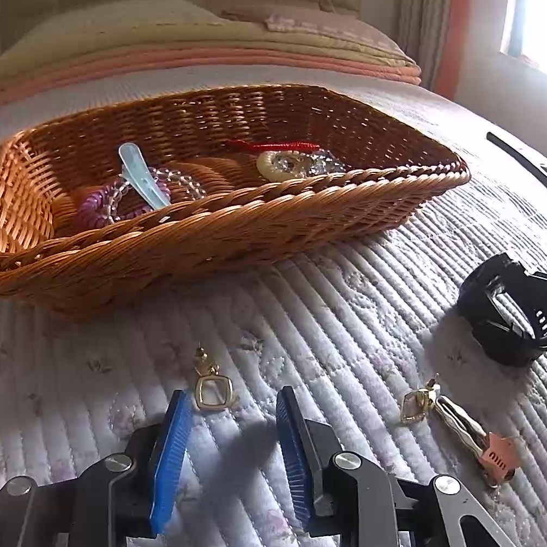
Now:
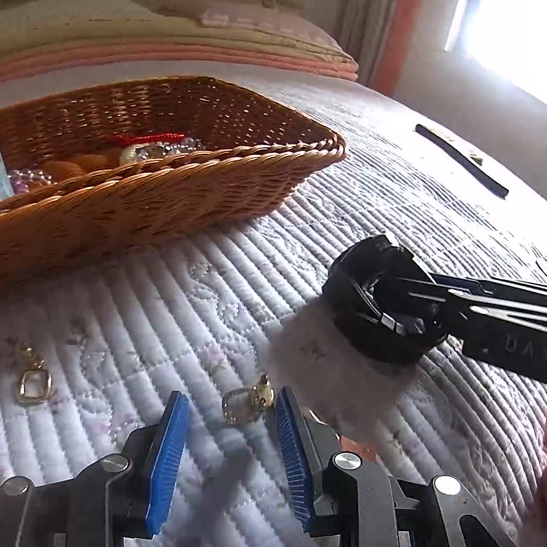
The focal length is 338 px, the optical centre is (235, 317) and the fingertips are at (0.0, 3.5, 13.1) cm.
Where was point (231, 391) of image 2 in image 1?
[406, 394]
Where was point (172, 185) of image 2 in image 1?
[339, 204]
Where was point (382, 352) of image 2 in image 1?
[512, 357]
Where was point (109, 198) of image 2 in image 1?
[285, 213]
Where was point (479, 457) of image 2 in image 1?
out of view
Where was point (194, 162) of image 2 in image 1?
[352, 182]
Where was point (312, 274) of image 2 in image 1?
[443, 287]
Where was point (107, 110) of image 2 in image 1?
[225, 114]
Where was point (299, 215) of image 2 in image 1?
[419, 228]
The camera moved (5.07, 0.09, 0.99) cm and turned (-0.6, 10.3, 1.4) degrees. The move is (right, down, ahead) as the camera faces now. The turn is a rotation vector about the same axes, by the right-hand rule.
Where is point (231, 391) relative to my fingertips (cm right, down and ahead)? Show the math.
In image 1: (406, 394)
Lens distortion: too large to triangulate
Depth ≈ 13.4 cm
Right of the camera = (x - centre x) × depth / focal length = (231 - 235) × 13.4 / 338 = -0.2 cm
Down from the camera = (y - centre y) × depth / focal length = (391 - 317) × 13.4 / 338 = 2.9 cm
From the fingertips = (right, down, depth) - fingertips = (-0.2, 2.9, 13.4) - (0.0, 3.5, 13.1) = (-0.2, -0.6, 0.3) cm
Would closing now pinch that exact spot? yes
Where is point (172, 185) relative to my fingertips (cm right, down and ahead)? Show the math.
In image 1: (339, 204)
Lens distortion: too large to triangulate
Depth ≈ 12.7 cm
Right of the camera ≈ -2.5 cm
Down from the camera ≈ -5.3 cm
From the fingertips = (right, down, depth) - fingertips = (-2.5, -5.3, 12.7) - (0.0, 3.5, 13.1) = (-2.5, -8.8, -0.4) cm
Would closing now pinch that exact spot? no
